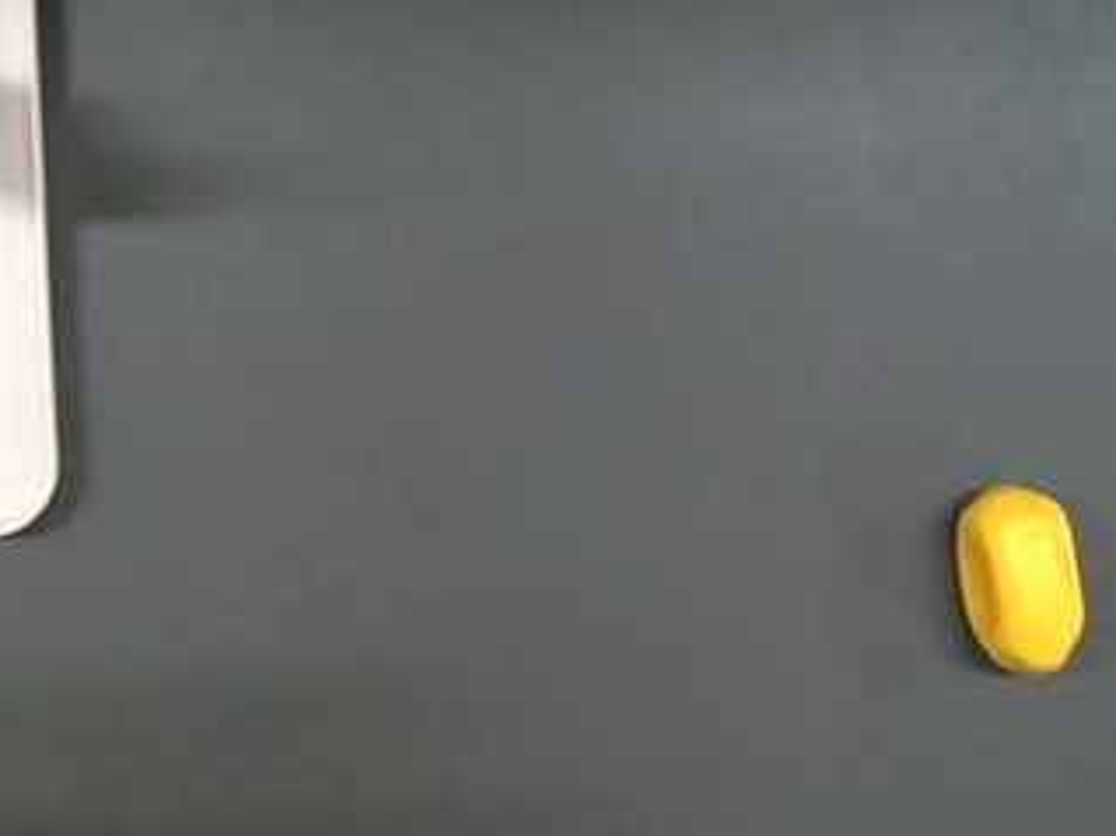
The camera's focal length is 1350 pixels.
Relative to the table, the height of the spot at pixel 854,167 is 0 inches.
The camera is 23 inches above the table.
